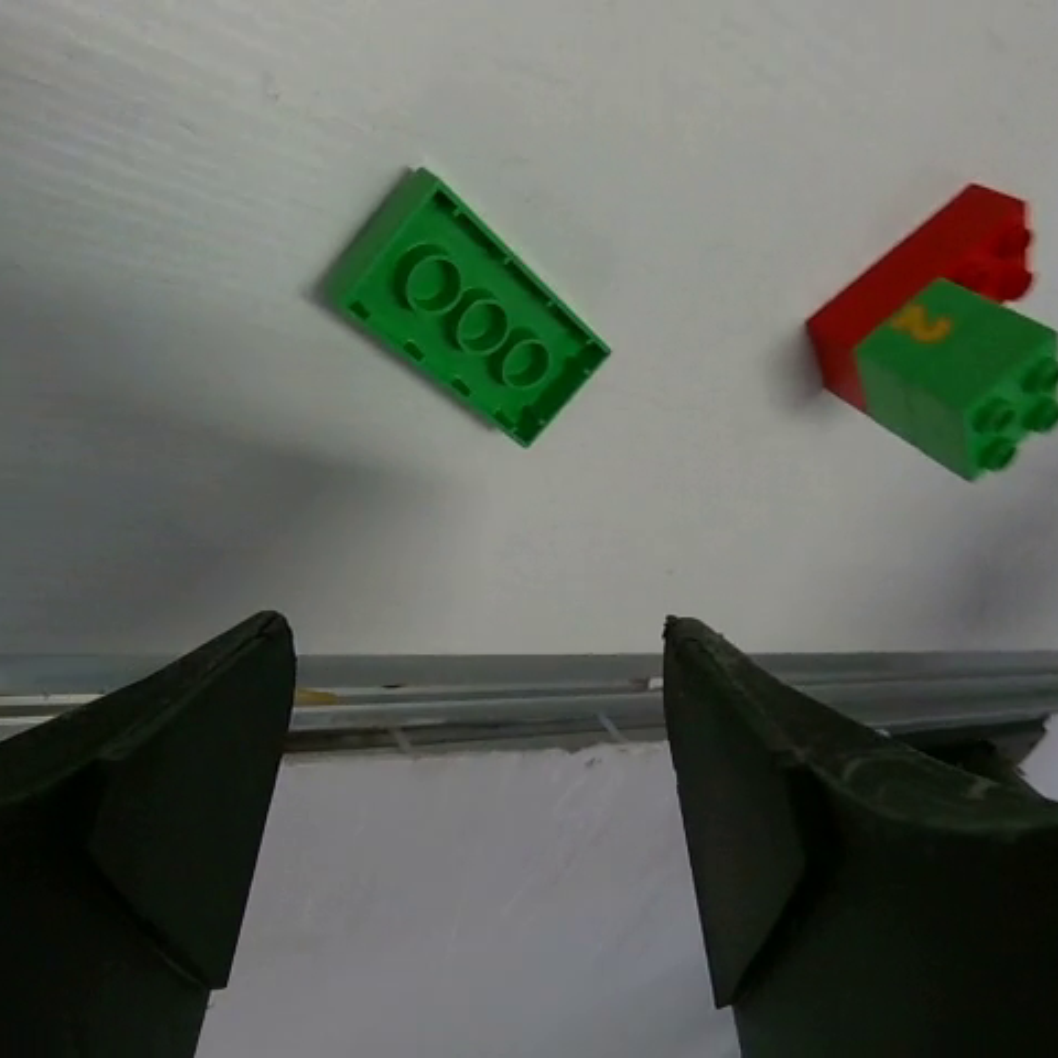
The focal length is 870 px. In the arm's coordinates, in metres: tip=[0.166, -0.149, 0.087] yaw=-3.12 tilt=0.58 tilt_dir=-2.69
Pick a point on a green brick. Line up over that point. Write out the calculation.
Green brick: at (426, 281)
Where the gripper would land: (321, 439)
Offset right in the image ~ 0.025 m
Offset up in the image ~ 0.036 m
Image right, in the arm's axes = (cos(yaw), sin(yaw)) = (cos(-3.12), sin(-3.12)) = (-1.000, -0.022)
Image up, in the arm's axes = (-sin(yaw), cos(yaw)) = (0.022, -1.000)
Move = offset right * image right + offset up * image up = 0.025 * (-1.000, -0.022) + 0.036 * (0.022, -1.000) = (-0.024, -0.037) m
Goal = tip + move = (0.166, -0.149) + (-0.024, -0.037) = (0.142, -0.186) m
Length of the move = sqrt((-0.024)**2 + (-0.037)**2) = 0.044 m
Lined up already (within 0.02 m)? 0.044 >= 0.02, so no
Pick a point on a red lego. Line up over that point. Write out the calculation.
Red lego: at (975, 241)
Where the gripper would land: (321, 439)
Offset right in the image ~ 0.184 m
Offset up in the image ~ 0.024 m
Image right, in the arm's axes = (cos(yaw), sin(yaw)) = (cos(-3.12), sin(-3.12)) = (-1.000, -0.022)
Image up, in the arm's axes = (-sin(yaw), cos(yaw)) = (0.022, -1.000)
Move = offset right * image right + offset up * image up = 0.184 * (-1.000, -0.022) + 0.024 * (0.022, -1.000) = (-0.183, -0.028) m
Goal = tip + move = (0.166, -0.149) + (-0.183, -0.028) = (-0.017, -0.177) m
Length of the move = sqrt((-0.183)**2 + (-0.028)**2) = 0.185 m
Lined up already (within 0.02 m)? 0.185 >= 0.02, so no
